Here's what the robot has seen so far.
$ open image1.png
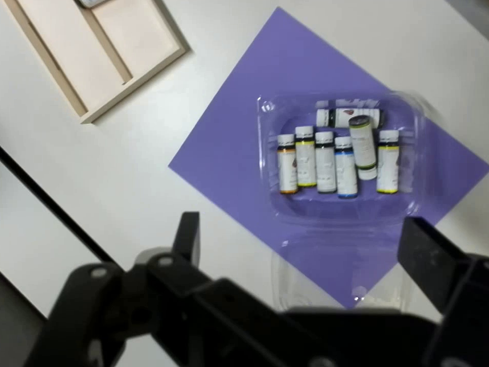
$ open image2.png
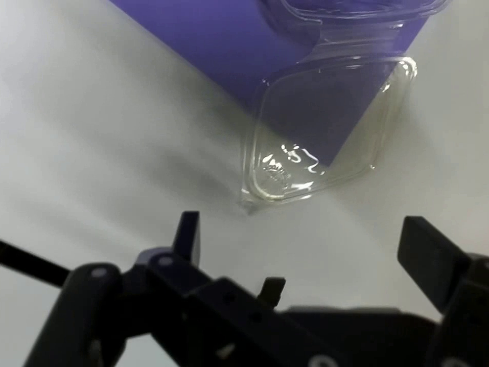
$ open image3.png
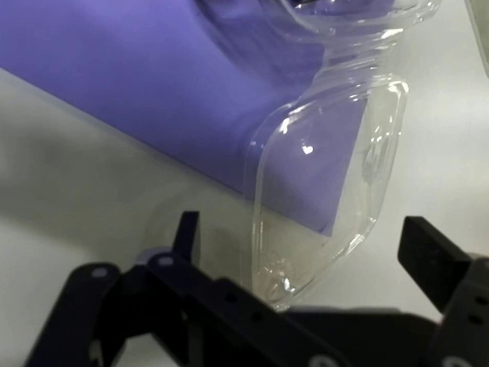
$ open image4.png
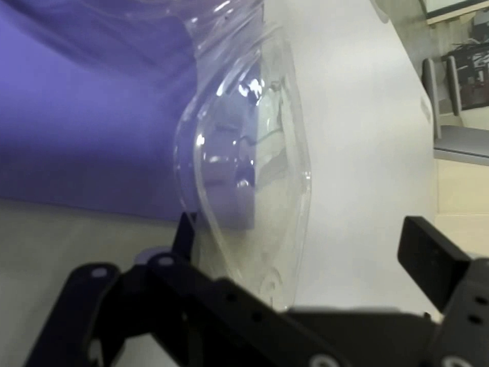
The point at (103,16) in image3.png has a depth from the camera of 15.1 centimeters.
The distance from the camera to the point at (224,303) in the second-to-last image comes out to 8.9 centimeters.
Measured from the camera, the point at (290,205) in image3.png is 25.1 centimeters away.
